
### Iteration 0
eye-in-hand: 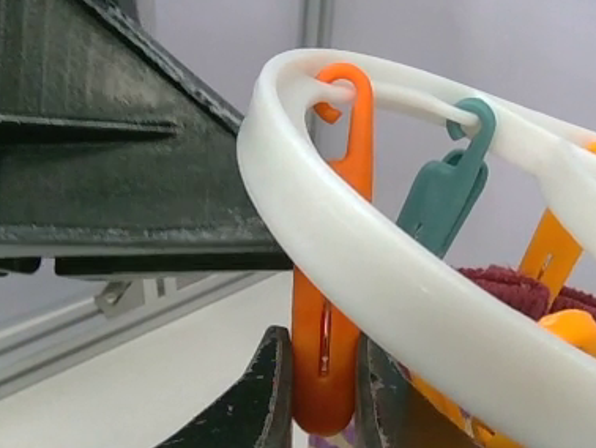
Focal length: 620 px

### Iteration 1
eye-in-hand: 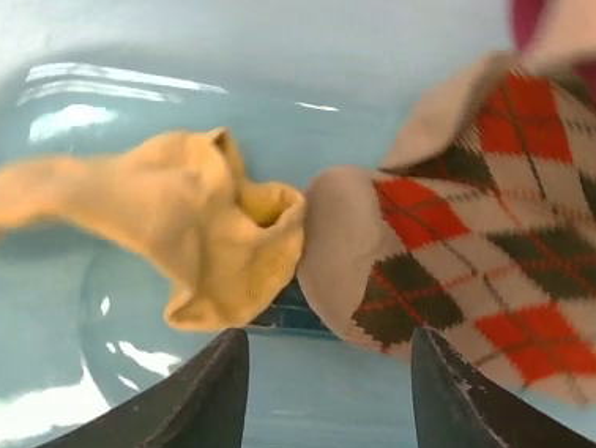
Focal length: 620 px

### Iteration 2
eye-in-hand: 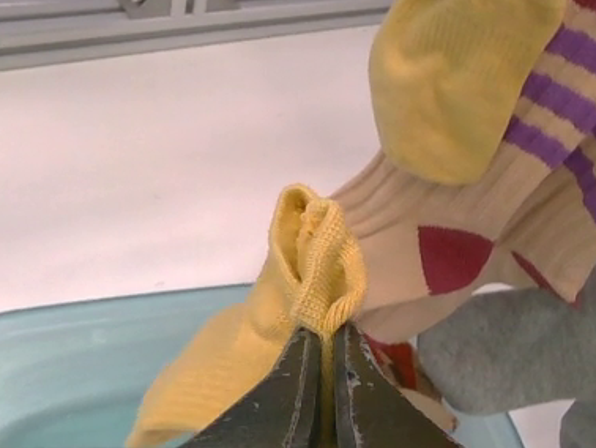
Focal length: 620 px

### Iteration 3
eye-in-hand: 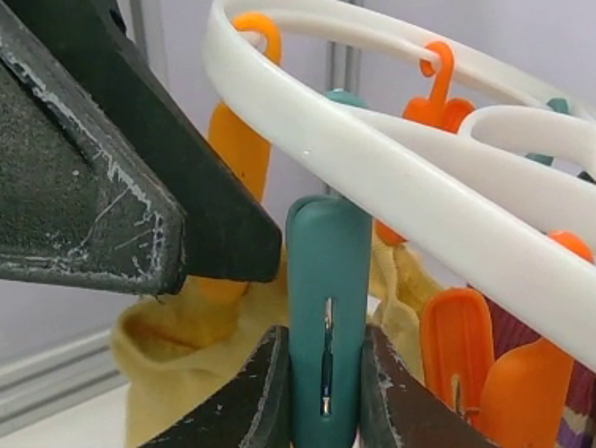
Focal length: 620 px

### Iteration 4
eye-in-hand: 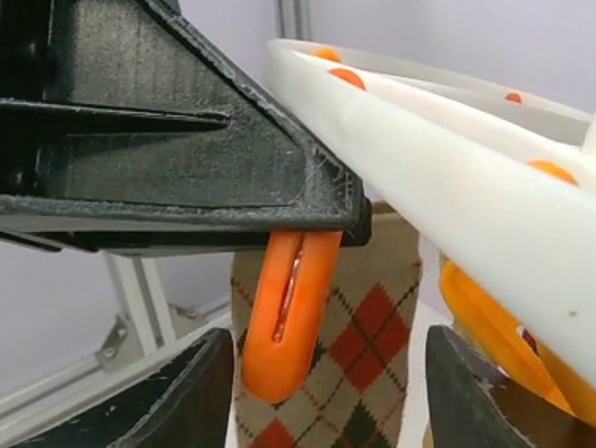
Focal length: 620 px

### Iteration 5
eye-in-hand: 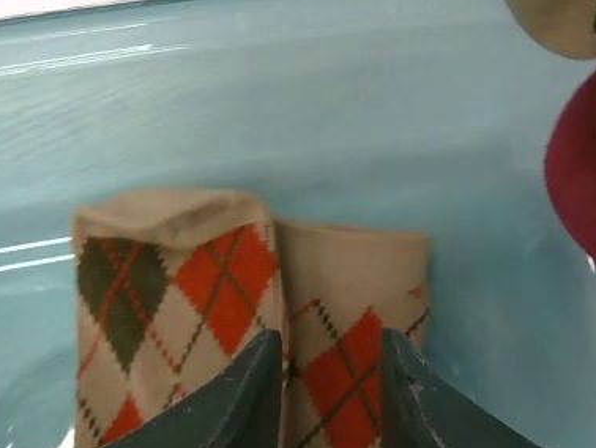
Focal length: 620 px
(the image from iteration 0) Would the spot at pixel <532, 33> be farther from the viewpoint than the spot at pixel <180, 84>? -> Yes.
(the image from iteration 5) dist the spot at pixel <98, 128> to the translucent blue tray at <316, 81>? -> Looks like 0.083m.
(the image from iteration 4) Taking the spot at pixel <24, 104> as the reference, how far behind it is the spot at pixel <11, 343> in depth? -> 0.597m farther.
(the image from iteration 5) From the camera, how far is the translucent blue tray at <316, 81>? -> 0.240m.
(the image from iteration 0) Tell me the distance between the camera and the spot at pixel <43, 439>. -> It's roughly 0.571m from the lens.
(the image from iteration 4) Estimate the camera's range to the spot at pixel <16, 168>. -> 0.140m, roughly.
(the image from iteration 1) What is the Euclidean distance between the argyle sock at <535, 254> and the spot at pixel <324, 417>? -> 0.106m or so.
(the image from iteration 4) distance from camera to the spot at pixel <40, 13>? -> About 0.148m from the camera.
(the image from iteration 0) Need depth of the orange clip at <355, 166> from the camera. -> It's roughly 0.112m from the lens.
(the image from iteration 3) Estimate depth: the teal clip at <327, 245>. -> 0.114m or so.
